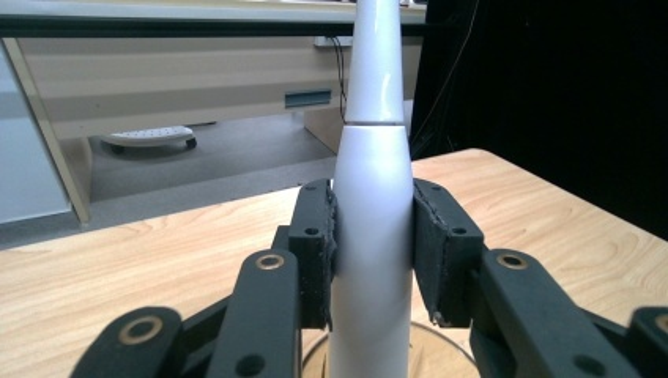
Input: Of the two, the pale wooden bench at (196, 77) and the point at (418, 358), which is closest to the camera? Answer in a sentence.
Output: The closer one is the point at (418, 358).
Input: 2 m: is the point at (126, 46) farther than that from the camera? (Y/N)
Output: N.
Input: How far away from the viewer does the point at (48, 342) sit, in m? Tell me briefly.
Output: 0.233 m or so.
Input: I want to know how far the point at (319, 148) is from the camera. Answer in m. Tell me briefly.
Output: Estimated at 1.862 m.
Input: Taking depth into account, what's the distance between the point at (418, 358) and the point at (30, 320), in m? Tell me briefly.
Output: 0.280 m
